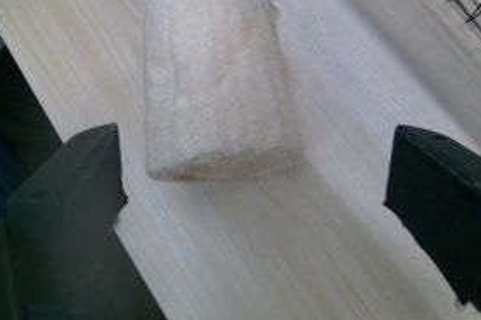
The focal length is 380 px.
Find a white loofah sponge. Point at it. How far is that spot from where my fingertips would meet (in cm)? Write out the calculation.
Where the fingertips would meet: pixel (250, 144), depth ≈ 11.2 cm
White loofah sponge: pixel (220, 123), depth ≈ 13.6 cm
Forward = object depth − fingertip depth = 13.6 − 11.2 = 2.4 cm
Right of the fingertips ≈ -0.9 cm
Down from the fingertips ≈ -0.6 cm
Total distance = √(forward² + right² + down²) = √(2.4² + (-0.9)² + (-0.6)²) = 2.6 cm
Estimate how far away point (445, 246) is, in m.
0.077
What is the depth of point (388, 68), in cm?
18.1
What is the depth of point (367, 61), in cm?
18.4
